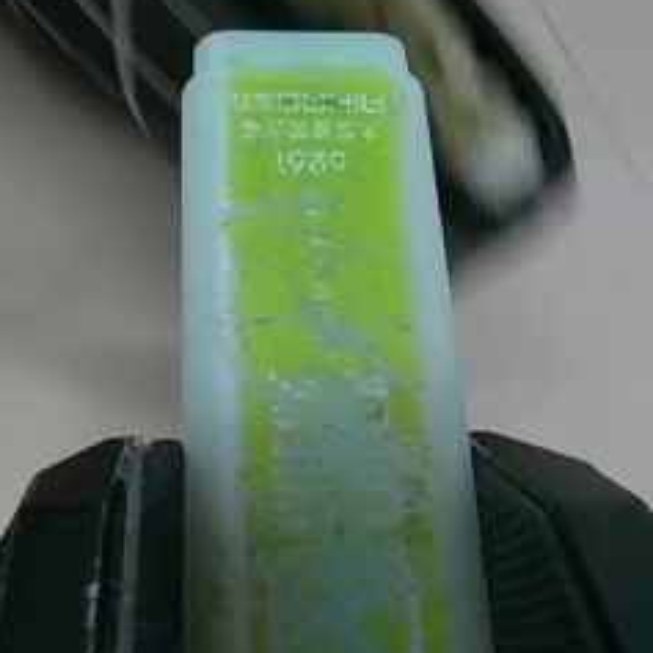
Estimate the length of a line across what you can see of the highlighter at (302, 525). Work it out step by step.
Real span ≈ 2.3 cm
Edge pixels: (185, 526), (477, 524)
Span in pixels = sqrt((477 - 185)^2 + (526 - 524)^2) = 292 px
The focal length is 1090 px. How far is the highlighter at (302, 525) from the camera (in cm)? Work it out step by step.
Depth = focal length * real span / span in pixels = 1090 * 2.3 / 292 = 8.6 cm
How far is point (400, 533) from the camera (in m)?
0.085
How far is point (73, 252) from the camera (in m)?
0.238
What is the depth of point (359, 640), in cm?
8.0
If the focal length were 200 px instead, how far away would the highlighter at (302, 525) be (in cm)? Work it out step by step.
Depth = focal length * real span / span in pixels = 200 * 2.3 / 292 = 1.6 cm
